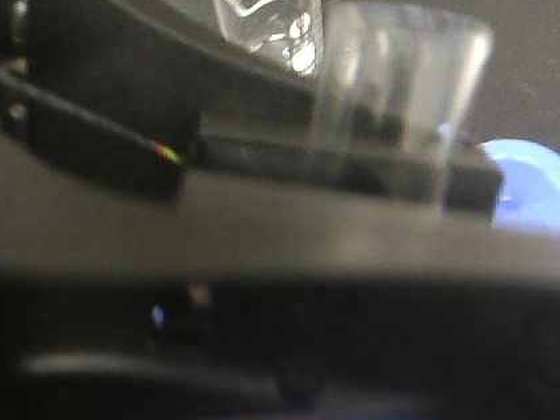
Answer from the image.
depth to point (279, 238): 0.063 m
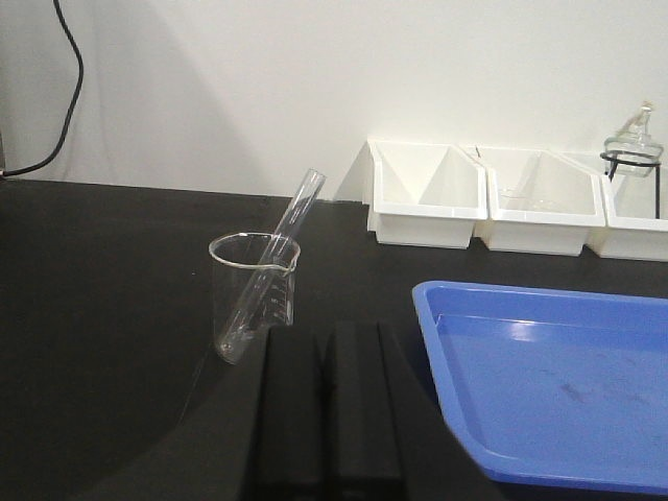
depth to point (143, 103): 0.878 m
